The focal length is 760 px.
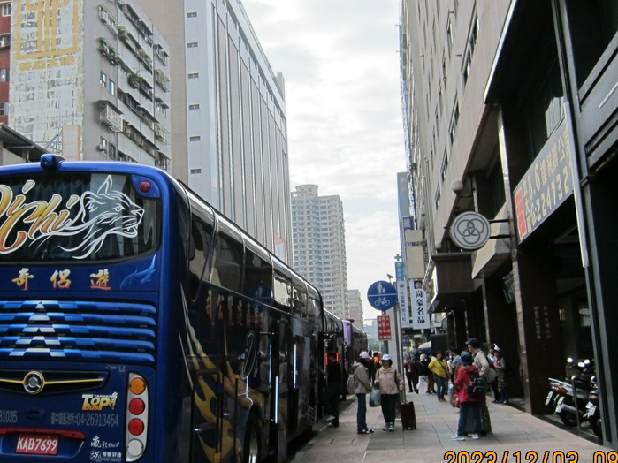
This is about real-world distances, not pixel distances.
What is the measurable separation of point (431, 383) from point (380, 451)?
62.4 feet

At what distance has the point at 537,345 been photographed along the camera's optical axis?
17.7 metres

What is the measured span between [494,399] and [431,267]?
19.5m

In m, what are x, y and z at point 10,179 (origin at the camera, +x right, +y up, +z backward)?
(-2.95, 0.51, -7.32)

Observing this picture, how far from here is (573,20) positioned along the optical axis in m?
11.8

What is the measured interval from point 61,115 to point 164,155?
17.1 m

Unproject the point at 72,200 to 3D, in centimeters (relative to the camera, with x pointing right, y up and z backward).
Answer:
(-225, 30, -709)

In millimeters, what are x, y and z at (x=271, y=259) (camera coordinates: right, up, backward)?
(-607, -454, -12312)

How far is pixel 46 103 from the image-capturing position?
54.0 metres

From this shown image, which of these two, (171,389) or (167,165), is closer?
(171,389)

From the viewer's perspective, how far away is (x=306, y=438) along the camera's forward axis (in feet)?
54.0

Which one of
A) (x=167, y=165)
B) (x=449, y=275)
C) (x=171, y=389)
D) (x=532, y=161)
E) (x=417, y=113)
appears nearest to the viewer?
(x=171, y=389)

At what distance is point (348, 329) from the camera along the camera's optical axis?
37.6 metres

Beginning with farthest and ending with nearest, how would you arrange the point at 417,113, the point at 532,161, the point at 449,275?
the point at 417,113
the point at 449,275
the point at 532,161

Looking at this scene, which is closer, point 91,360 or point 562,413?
point 91,360

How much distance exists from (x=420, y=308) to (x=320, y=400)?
77.1ft

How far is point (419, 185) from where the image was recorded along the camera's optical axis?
210 feet

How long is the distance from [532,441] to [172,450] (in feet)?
26.1

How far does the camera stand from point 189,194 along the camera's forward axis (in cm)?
785

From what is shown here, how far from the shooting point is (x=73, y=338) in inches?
265

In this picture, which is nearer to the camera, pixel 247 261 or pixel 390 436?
pixel 247 261

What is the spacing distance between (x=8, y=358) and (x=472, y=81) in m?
16.7

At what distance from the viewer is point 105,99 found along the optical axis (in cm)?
5622
